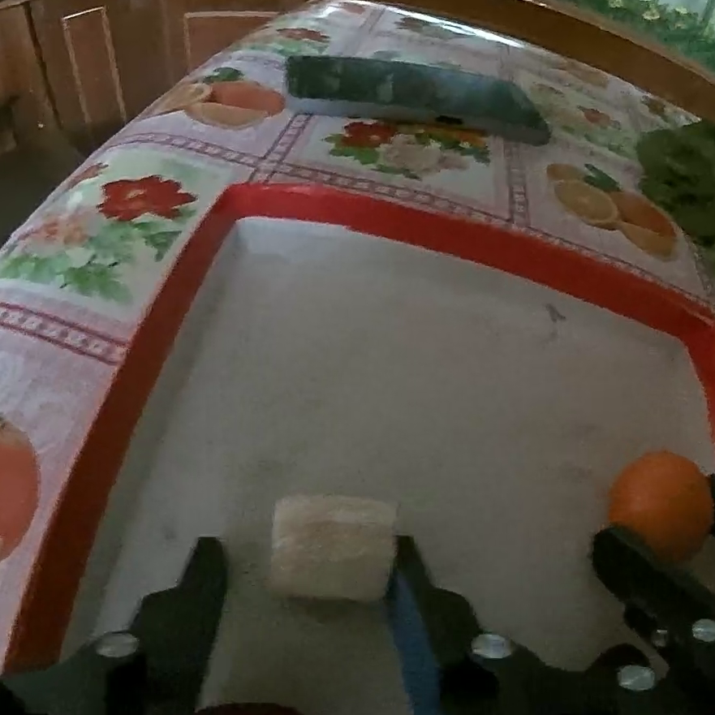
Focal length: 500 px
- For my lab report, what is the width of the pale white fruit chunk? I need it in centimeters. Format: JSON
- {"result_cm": 2.7}
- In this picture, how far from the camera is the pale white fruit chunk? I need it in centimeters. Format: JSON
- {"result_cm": 10.7}
